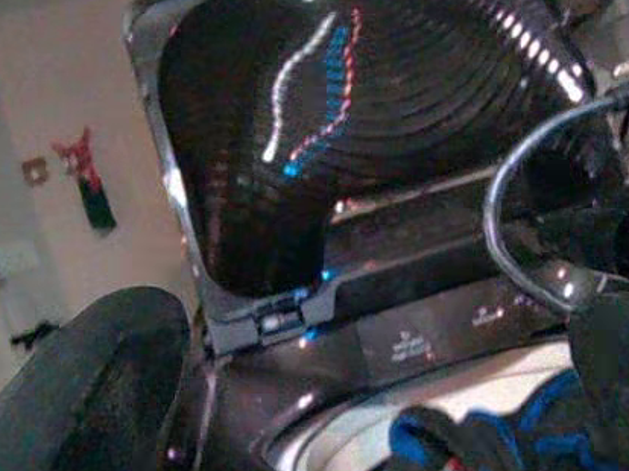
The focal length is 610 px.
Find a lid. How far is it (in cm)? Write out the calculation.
Location: (331, 73)
Endpoints: (166, 185), (561, 29)
Span in the image = √((561 − 166)² + (185 − 29)²) = 425 px
Physical span ≈ 42.9 cm
Depth = focal length × physical span ÷ span in the image = 610 × 42.9 ÷ 425 = 61.6 cm
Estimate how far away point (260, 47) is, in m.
0.59
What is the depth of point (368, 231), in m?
0.66
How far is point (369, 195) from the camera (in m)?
0.59
